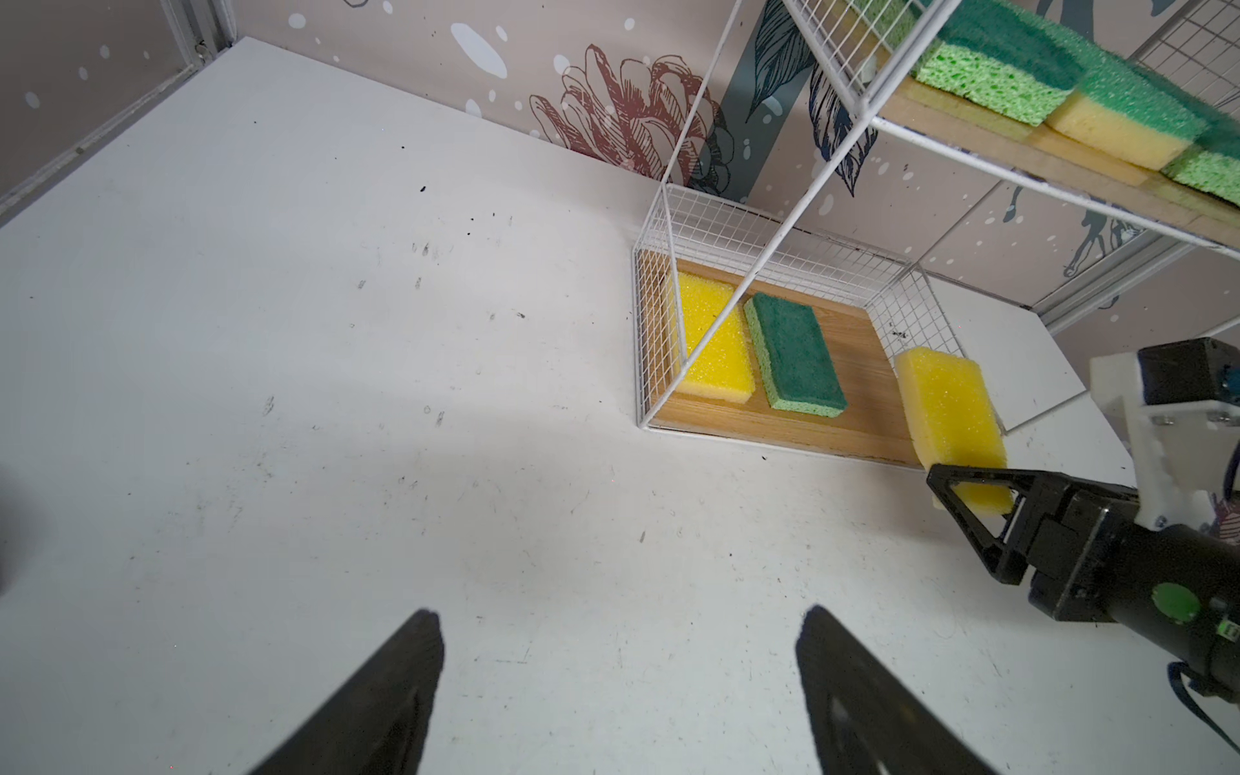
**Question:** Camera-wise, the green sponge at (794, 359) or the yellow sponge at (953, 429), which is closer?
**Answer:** yellow sponge

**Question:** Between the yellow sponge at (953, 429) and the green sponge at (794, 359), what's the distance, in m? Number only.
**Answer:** 0.127

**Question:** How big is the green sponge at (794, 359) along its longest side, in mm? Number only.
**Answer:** 119

